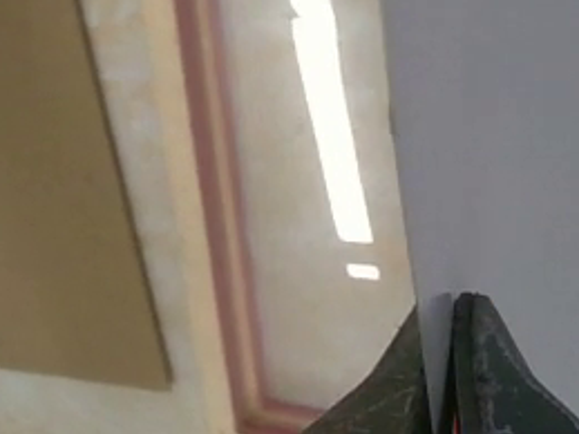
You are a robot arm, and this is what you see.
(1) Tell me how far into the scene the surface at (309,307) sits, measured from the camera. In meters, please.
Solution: 0.420
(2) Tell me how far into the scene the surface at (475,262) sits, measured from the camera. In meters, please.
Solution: 0.321
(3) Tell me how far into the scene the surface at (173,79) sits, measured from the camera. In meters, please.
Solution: 0.381
